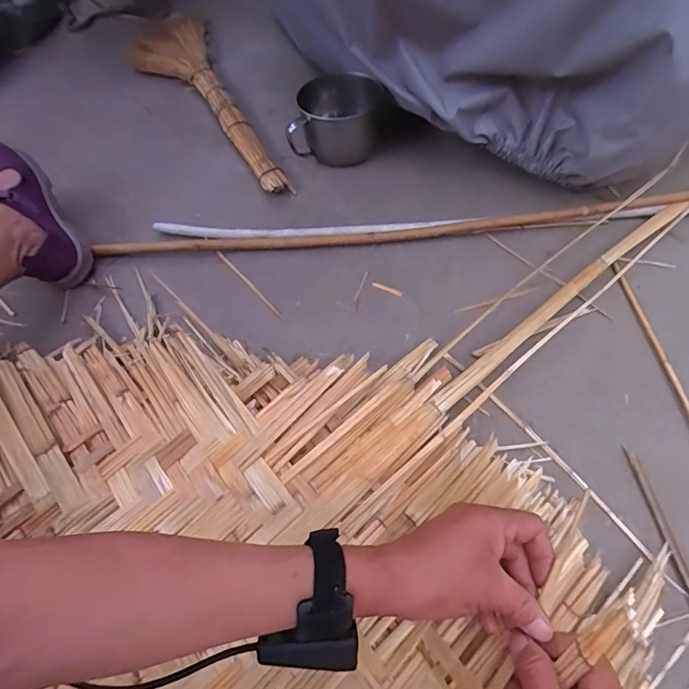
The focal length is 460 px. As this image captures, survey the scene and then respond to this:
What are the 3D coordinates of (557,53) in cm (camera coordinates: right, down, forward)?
(23.9, -32.6, 50.4)

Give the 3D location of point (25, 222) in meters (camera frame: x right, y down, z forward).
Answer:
(-0.433, -0.166, 0.615)

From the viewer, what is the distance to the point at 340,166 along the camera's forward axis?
0.786 meters

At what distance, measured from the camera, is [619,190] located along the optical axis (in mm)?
672

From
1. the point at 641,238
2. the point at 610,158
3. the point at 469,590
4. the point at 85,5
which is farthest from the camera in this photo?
the point at 85,5

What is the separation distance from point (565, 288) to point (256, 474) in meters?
0.431

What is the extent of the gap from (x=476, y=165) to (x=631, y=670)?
0.644m

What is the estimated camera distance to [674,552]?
1.400 ft

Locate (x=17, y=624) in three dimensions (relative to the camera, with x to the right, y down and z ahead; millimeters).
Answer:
(-165, 141, 233)

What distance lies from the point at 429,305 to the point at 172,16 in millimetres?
1055

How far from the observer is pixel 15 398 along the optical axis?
521 mm

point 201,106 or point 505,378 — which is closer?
point 505,378

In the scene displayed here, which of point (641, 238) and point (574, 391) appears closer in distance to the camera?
point (574, 391)

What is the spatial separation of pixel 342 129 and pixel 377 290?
289mm

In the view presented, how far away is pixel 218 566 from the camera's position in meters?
0.276

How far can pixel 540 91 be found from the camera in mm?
610

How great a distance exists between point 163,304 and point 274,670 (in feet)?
1.515

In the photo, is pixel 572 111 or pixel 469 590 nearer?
pixel 469 590

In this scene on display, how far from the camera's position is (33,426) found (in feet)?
1.663

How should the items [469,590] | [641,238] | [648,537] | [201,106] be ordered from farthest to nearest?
[201,106]
[641,238]
[648,537]
[469,590]

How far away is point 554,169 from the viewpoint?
0.650 m

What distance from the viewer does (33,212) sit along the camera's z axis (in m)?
0.629

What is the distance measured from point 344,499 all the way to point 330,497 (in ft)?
0.047
